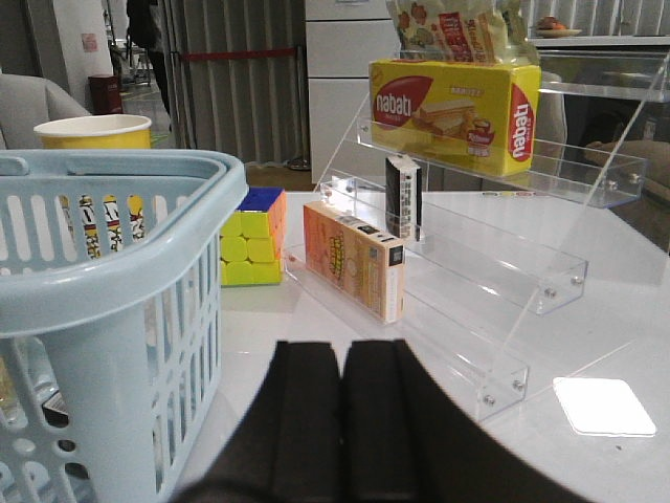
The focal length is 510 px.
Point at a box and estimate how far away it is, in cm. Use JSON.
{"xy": [462, 114], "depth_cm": 46.7}
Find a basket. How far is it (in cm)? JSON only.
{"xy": [110, 337], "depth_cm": 21.8}
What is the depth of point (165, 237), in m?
0.227
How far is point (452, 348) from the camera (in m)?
0.466
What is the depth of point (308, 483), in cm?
7.3
